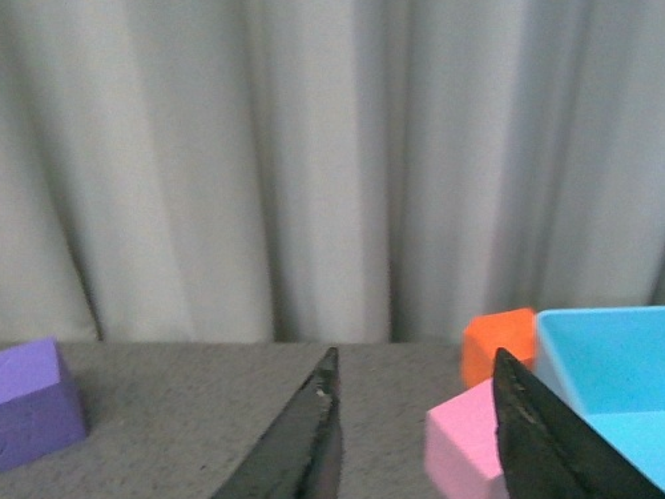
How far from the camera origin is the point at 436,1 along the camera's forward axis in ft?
1.315

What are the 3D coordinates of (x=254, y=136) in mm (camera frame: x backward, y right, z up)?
(-438, -63, 93)

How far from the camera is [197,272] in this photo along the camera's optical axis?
470mm

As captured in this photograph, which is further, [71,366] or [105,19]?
[71,366]

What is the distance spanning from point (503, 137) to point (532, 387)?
0.365 metres

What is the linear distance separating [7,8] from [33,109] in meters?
0.074

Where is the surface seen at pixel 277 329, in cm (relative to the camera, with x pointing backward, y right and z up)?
(-54.6, -5.6, -8.1)

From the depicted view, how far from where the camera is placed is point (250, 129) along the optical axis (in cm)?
43.0

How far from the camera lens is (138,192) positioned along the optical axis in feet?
1.432

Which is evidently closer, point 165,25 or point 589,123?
point 165,25

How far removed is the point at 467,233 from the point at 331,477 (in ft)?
1.348

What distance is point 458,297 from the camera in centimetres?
51.3

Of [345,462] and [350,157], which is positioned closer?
[345,462]

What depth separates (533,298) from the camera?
538 millimetres

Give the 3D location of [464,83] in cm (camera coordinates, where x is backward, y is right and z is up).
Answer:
(-41.9, 10.7, 13.4)

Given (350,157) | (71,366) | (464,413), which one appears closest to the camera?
(464,413)

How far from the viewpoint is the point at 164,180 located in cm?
42.0

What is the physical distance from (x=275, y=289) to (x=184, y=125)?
0.622ft

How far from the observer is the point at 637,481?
0.216 ft

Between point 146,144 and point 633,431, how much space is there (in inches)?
16.99

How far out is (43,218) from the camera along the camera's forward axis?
460 mm

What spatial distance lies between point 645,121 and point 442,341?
0.277m

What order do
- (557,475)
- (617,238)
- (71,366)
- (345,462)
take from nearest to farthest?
(557,475) < (345,462) < (617,238) < (71,366)
